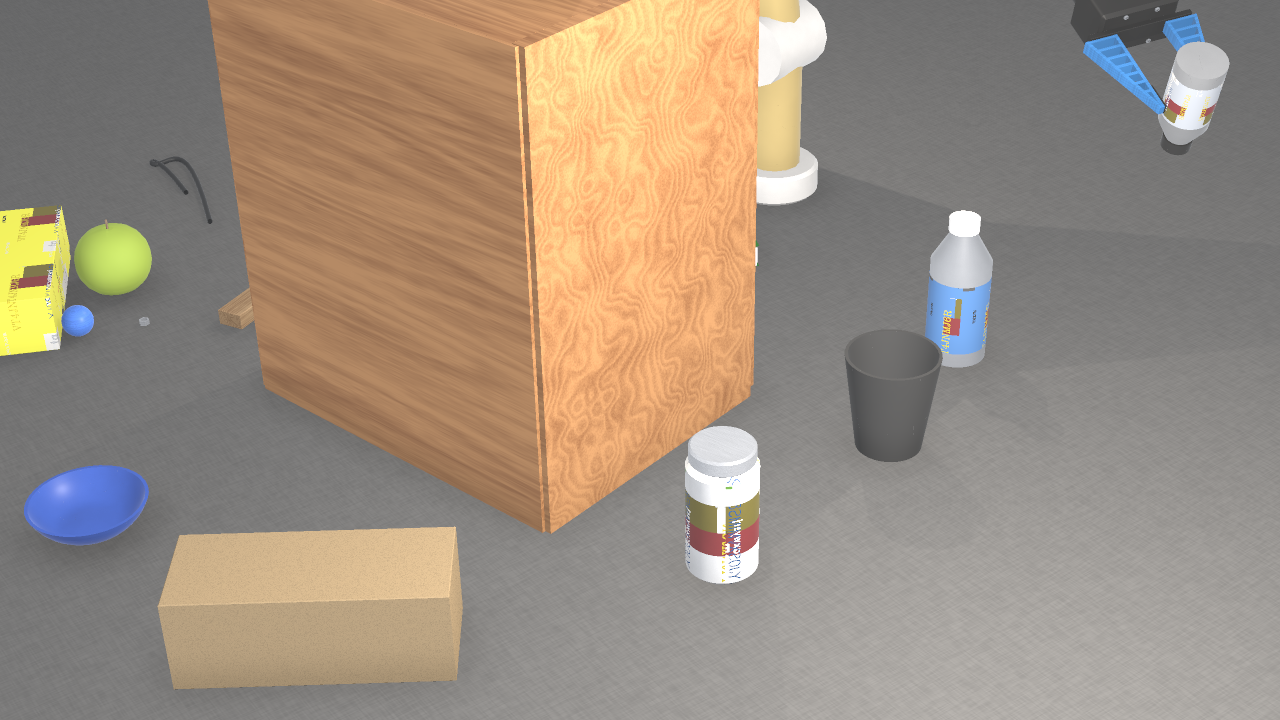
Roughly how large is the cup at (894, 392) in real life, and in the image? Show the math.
Real span ≈ 12.2 cm
Endpoints: (894, 330), (894, 461)
Span in the image = 461 - 330 = 131 px
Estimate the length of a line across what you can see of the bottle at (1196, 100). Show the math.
Real span ≈ 4.7 cm
Endpoints: (1165, 90), (1214, 106)
Span in the image = √((1214 - 1165)² + (106 - 90)²) = 52 px
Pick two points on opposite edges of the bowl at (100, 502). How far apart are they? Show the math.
Real span ≈ 10.6 cm
Endpoints: (26, 517), (148, 493)
Span in the image = √((148 - 26)² + (517 - 493)²) = 124 px
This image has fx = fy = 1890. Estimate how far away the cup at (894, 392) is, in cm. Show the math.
Distance from the camera = focal length × real span / span in the image = 1890 × 12.2 / 131 = 176.0 cm
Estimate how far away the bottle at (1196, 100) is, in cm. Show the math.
Distance from the camera = focal length × real span / span in the image = 1890 × 4.7 / 52 = 170.8 cm
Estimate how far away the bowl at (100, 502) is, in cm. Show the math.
Distance from the camera = focal length × real span / span in the image = 1890 × 10.6 / 124 = 161.6 cm
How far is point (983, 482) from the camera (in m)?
1.710
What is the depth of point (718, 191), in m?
1.679
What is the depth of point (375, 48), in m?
1.530
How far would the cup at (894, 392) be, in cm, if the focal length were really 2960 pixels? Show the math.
Distance from the camera = focal length × real span / span in the image = 2960 × 12.2 / 131 = 275.7 cm
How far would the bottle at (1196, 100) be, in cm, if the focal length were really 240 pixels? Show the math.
Distance from the camera = focal length × real span / span in the image = 240 × 4.7 / 52 = 21.7 cm
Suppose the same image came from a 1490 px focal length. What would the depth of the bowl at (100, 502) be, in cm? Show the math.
Distance from the camera = focal length × real span / span in the image = 1490 × 10.6 / 124 = 127.4 cm
